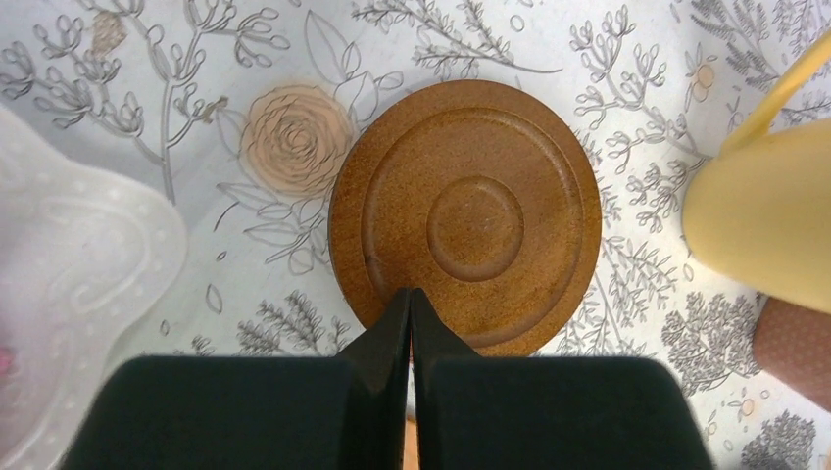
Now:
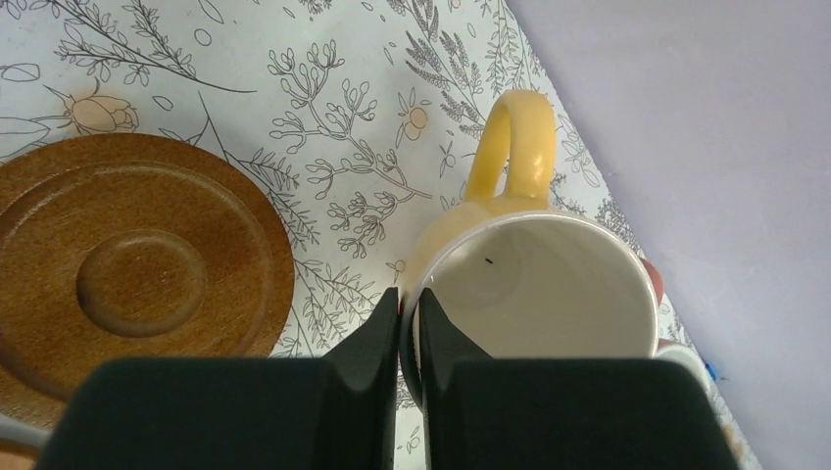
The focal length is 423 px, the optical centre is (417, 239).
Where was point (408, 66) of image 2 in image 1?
[693, 20]
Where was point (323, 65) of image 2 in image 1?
[617, 33]
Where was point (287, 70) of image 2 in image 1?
[586, 44]
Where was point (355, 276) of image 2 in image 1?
[653, 251]
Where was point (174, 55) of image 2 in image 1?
[496, 44]
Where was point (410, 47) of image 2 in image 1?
out of view
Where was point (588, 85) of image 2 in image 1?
out of view
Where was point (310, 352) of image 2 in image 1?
[616, 331]
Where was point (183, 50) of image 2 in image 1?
[503, 38]
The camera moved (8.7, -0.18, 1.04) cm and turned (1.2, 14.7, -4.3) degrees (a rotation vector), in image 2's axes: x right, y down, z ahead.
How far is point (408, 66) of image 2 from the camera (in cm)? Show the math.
Same point in image 1: (693, 20)
Lens distortion: small
Corrected for the turn = (693, 20) rotated by (-1.2, -14.7, 4.3) degrees = (569, 71)
Parallax in x = 569 − 408 = 161 px
Pixels from centre = 569 − 417 = 152 px
Depth = (focal length × move right − pixels from centre × move ahead) / parallax = (423 × 8.7 − 152 × 1.04) / 161 = (3680.1 − 158.08) / 161 = 3522.02 / 161 = 21.9 cm
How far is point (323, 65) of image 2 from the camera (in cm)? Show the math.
Same point in image 1: (617, 33)
Lens distortion: small
Corrected for the turn = (617, 33) rotated by (-1.2, -14.7, 4.3) degrees = (508, 71)
Parallax in x = 508 − 323 = 185 px
Pixels from centre = 508 − 417 = 91 px
Depth = (focal length × move right − pixels from centre × move ahead) / parallax = (423 × 8.7 − 91 × 1.04) / 185 = (3680.1 − 94.64) / 185 = 3585.46 / 185 = 19.4 cm
